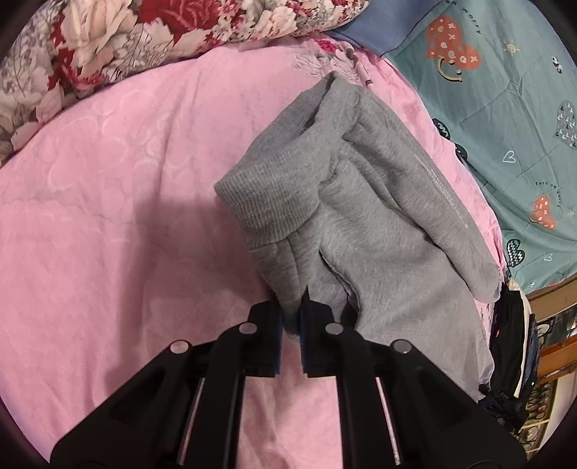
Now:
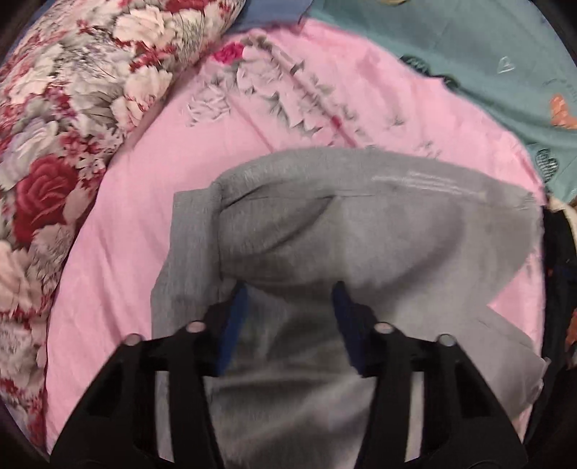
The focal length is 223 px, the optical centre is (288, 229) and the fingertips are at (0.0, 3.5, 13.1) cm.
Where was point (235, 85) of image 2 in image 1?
[329, 66]
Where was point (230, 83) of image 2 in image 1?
[327, 62]
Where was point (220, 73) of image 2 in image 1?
[319, 53]
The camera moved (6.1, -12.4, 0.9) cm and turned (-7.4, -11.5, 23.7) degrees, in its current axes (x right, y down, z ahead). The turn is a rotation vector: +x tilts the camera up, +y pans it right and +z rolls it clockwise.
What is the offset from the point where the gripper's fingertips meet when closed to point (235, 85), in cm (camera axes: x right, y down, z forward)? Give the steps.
Same point in image 1: (329, 66)
Lens distortion: too large to triangulate
Depth by eye ~ 22.0 cm
Right of the camera ~ -6.4 cm
Down from the camera ~ -17.2 cm
From the fingertips = (right, down, depth) - fingertips = (-6.4, -17.2, 22.0) - (0.0, 3.5, 13.1) = (-6.4, -20.7, 8.9) cm
Would closing now pinch that exact spot? no
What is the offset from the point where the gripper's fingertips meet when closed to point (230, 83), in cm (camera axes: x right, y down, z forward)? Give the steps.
Same point in image 1: (327, 62)
Lens distortion: too large to triangulate
Depth by eye ~ 22.0 cm
Right of the camera ~ -7.1 cm
Down from the camera ~ -17.7 cm
From the fingertips = (right, down, depth) - fingertips = (-7.1, -17.7, 22.0) - (0.0, 3.5, 13.1) = (-7.1, -21.2, 8.9) cm
Would closing now pinch that exact spot? no
